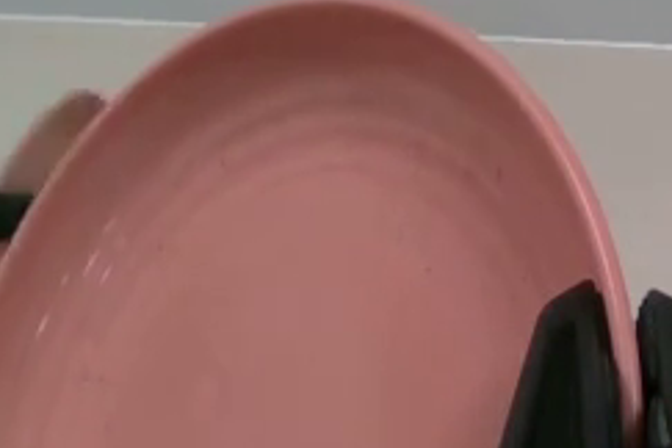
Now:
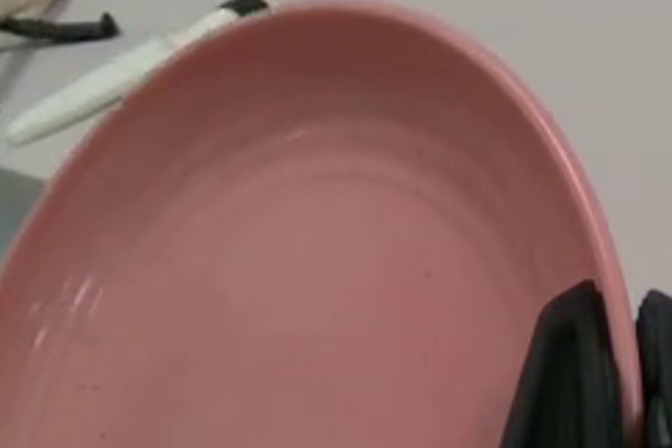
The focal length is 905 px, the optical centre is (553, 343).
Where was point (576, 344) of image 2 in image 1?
on the gripper
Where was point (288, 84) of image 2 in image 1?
moved
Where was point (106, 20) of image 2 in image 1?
hidden
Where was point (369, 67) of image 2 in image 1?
moved
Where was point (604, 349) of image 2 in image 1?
on the gripper
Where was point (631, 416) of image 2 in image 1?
on the gripper
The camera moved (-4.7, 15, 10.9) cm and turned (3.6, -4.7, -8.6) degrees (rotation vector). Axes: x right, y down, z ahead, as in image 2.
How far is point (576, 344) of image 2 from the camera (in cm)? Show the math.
In image 1: it moves with the camera, so can't triangulate
Estimated depth ~ 10.8 cm
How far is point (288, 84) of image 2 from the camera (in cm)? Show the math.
In image 1: it moved, so can't triangulate
Estimated depth ~ 16.5 cm
